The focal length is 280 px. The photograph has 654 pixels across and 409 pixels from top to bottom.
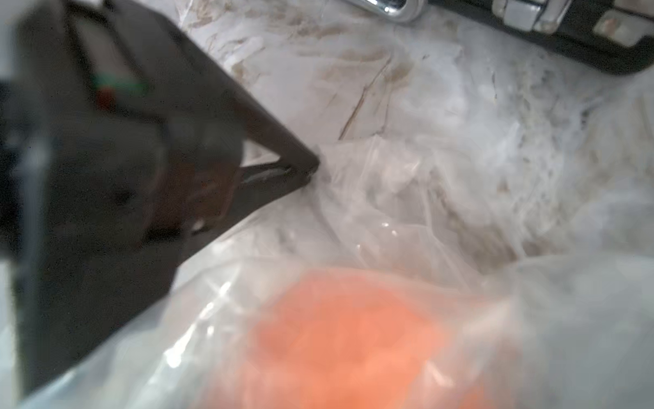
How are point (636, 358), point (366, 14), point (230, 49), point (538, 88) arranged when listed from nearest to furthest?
point (636, 358)
point (538, 88)
point (366, 14)
point (230, 49)

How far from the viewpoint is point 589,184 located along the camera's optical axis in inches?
4.20

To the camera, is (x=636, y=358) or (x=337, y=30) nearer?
(x=636, y=358)

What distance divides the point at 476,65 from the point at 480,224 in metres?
0.08

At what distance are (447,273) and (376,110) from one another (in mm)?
84

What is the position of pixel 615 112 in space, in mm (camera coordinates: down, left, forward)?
(-36, -123, 110)

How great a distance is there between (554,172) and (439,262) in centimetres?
6.1

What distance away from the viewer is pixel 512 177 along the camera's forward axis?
0.383ft

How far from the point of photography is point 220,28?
199 mm

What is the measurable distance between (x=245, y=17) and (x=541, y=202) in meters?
0.20

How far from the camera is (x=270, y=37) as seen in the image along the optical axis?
0.18 meters

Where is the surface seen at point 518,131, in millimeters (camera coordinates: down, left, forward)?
(-31, -88, 121)

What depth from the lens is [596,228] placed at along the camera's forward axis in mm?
102

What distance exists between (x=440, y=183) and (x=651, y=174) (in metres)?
0.08

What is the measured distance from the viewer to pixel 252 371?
0.370 ft

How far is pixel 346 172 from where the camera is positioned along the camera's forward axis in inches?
5.61

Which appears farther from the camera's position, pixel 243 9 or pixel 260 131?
pixel 243 9

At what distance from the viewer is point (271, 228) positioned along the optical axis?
0.486 ft

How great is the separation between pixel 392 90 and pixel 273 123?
3.00 inches

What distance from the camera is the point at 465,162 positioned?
12.5 centimetres

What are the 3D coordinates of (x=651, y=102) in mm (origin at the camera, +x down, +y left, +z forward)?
(-40, -136, 106)

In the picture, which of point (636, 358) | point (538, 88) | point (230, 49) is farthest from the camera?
point (230, 49)

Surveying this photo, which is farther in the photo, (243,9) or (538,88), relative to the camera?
(243,9)
